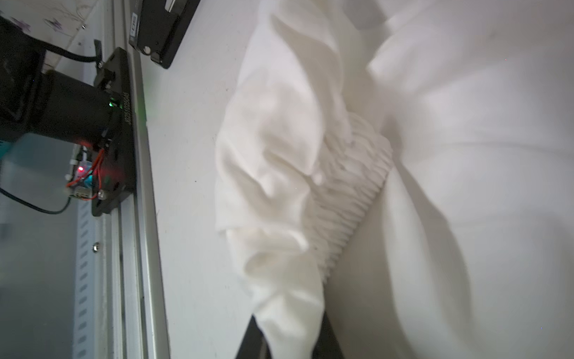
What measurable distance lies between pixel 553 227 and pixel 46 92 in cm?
34.9

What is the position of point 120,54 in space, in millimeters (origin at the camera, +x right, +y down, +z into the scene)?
(-205, -143, 281)

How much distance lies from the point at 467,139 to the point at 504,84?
0.02m

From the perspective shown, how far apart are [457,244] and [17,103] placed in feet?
1.07

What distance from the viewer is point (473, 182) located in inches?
3.66

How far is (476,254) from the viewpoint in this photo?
0.09 meters

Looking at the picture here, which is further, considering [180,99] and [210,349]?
[180,99]

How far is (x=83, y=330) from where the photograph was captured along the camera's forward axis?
0.23m

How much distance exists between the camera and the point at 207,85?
0.618 feet

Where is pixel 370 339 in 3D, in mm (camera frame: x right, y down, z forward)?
(36, 65, 108)

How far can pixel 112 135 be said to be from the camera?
0.24 m

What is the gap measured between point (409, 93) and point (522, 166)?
48 mm

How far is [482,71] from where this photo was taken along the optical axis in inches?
3.79

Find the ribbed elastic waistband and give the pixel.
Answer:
[350, 190]

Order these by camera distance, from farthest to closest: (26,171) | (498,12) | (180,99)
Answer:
(26,171) > (180,99) > (498,12)

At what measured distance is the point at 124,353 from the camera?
19.3 centimetres

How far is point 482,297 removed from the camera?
9.0cm

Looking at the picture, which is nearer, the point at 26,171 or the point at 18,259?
the point at 18,259
